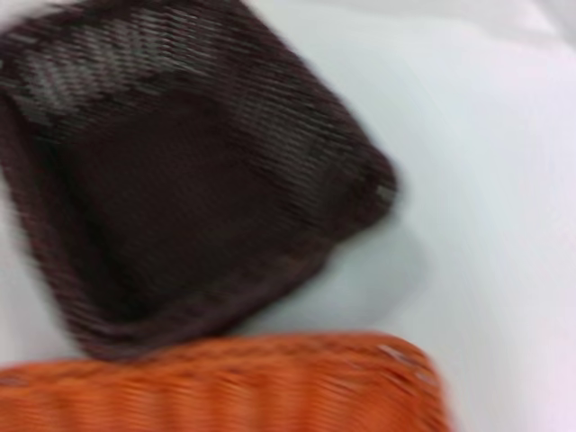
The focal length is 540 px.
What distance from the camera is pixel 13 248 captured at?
0.40 meters

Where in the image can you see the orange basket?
(226, 382)

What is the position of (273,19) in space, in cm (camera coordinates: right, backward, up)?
(-2.1, -53.9, 19.5)

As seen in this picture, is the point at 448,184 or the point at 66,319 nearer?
the point at 66,319

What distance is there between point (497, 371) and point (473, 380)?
0.055ft

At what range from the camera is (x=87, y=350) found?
273 millimetres

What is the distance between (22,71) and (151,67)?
10.2 centimetres

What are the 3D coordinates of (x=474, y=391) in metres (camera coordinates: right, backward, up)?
(0.112, -0.342, -0.108)

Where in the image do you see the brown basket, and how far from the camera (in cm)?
[190, 172], 43.7 cm

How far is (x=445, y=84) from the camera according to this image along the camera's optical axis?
0.49m

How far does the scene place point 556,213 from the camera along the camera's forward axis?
0.41 metres

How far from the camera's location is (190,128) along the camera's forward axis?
462mm

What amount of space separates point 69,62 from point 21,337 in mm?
216

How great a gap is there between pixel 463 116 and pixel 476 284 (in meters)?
0.16

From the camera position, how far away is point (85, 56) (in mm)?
440

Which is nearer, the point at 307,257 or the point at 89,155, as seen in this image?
the point at 307,257

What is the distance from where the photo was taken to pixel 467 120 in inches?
18.47

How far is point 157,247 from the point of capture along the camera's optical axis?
0.40 metres

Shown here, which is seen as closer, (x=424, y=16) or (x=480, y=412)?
(x=480, y=412)
